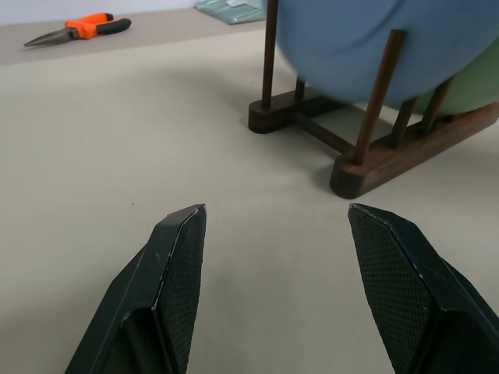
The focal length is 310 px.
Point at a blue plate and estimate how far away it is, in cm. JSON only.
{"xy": [331, 40], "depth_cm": 18.7}
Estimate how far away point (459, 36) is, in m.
0.142
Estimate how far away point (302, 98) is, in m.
0.273
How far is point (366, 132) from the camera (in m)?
0.187
